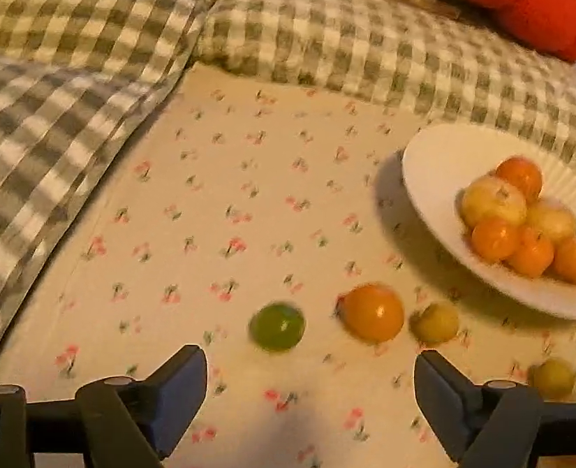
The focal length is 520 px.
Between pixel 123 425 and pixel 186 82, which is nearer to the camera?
pixel 123 425

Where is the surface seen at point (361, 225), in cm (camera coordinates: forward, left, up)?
(37.0, -5.2, 0.6)

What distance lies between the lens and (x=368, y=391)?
0.273 meters

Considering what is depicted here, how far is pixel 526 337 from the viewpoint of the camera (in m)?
0.327

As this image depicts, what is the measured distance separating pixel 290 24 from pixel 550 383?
37.4 cm

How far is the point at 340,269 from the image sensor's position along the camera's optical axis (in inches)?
13.16

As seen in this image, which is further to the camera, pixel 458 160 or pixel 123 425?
pixel 458 160

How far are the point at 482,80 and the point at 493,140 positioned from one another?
101mm

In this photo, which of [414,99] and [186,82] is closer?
[186,82]

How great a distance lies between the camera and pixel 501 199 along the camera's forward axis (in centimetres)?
35.6

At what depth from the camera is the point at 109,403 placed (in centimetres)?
9.2

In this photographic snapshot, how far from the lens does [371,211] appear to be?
1.254 ft

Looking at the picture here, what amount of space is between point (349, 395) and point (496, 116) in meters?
0.359

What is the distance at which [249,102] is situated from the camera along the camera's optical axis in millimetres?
450

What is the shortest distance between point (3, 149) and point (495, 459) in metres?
0.288

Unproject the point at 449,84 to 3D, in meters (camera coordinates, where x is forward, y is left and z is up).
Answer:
(0.489, -0.161, 0.150)

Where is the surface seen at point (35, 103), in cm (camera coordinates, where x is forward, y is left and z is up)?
(29.8, 16.2, 8.3)

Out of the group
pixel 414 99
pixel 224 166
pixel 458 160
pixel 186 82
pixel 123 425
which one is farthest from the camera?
pixel 414 99

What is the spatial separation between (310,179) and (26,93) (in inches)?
8.50

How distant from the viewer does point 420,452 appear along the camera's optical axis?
251mm

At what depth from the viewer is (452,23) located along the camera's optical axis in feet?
1.852

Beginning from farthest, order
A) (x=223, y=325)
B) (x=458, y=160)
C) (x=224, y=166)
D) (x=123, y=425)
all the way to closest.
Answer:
1. (x=458, y=160)
2. (x=224, y=166)
3. (x=223, y=325)
4. (x=123, y=425)

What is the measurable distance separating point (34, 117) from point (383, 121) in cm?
30.5
